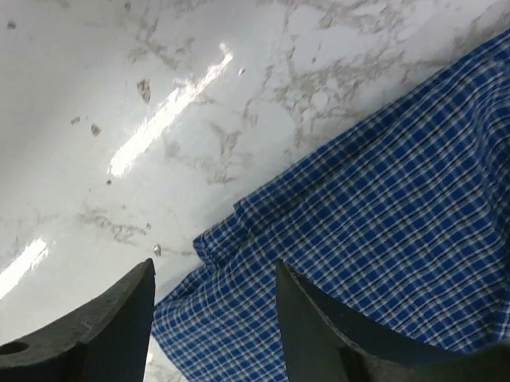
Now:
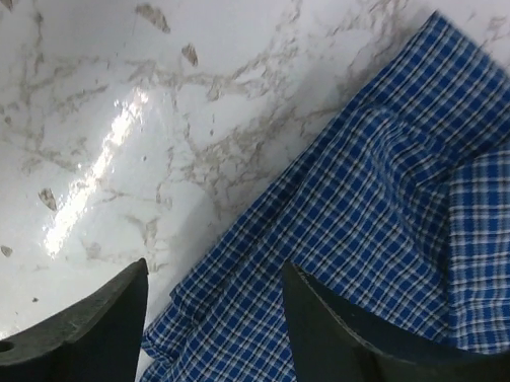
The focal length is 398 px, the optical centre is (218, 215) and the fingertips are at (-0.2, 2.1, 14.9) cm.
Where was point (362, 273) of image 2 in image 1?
[428, 226]
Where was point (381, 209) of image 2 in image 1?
[468, 166]
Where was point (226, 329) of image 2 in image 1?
[280, 246]
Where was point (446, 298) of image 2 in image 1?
[506, 274]
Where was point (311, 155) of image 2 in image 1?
[409, 101]
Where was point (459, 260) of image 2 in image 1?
out of view
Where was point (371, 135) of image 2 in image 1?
[480, 85]
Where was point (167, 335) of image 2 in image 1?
[221, 242]
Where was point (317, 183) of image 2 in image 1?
[411, 124]
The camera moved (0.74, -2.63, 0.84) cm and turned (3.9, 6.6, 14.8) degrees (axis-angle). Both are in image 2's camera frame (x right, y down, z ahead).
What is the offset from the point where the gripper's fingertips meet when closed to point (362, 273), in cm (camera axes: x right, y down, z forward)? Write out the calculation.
Match in image 1: (428, 226)
Lens distortion: small
With the camera's turn undone = (428, 226) rotated by (-3.9, -6.6, -14.8) degrees = (372, 206)
Parallax in y = 206 - 273 = -67 px
Pixels from centre = 206 - 215 = -9 px
Depth = (focal length * move down - pixels from centre * move ahead) / parallax = (398 * (-2.63) - (-9) * 0.84) / (-67) = (-1046.74 - (-7.56)) / (-67) = -1039.18 / (-67) = 15.5 cm
Right of the camera = (x - centre x) * depth / focal length = (362 - 218) * 15.5 / 398 = 5.6 cm
Down from the camera = (y - centre y) * depth / focal length = (273 - 215) * 15.5 / 398 = 2.3 cm
From the fingertips = (right, down, depth) - fingertips = (5.6, 2.3, 15.5) - (-0.2, 2.1, 14.9) = (5.8, 0.2, 0.6) cm
Between the fingers? no
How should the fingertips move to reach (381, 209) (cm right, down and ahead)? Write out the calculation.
Match in image 1: (468, 166)
Lens distortion: small
With the camera's turn undone = (468, 166) rotated by (-3.9, -6.6, -14.8) degrees = (391, 143)
Parallax in y = 143 - 209 = -66 px
Pixels from centre = 143 - 215 = -72 px
Depth = (focal length * move down - pixels from centre * move ahead) / parallax = (398 * (-2.63) - (-72) * 0.84) / (-66) = (-1046.74 - (-60.48)) / (-66) = -986.26 / (-66) = 14.9 cm
Right of the camera = (x - centre x) * depth / focal length = (381 - 218) * 14.9 / 398 = 6.1 cm
Down from the camera = (y - centre y) * depth / focal length = (209 - 215) * 14.9 / 398 = -0.2 cm
From the fingertips = (right, down, depth) - fingertips = (6.1, -0.2, 14.9) - (-0.2, 2.1, 14.9) = (6.3, -2.3, 0.0) cm
Between the fingers? no
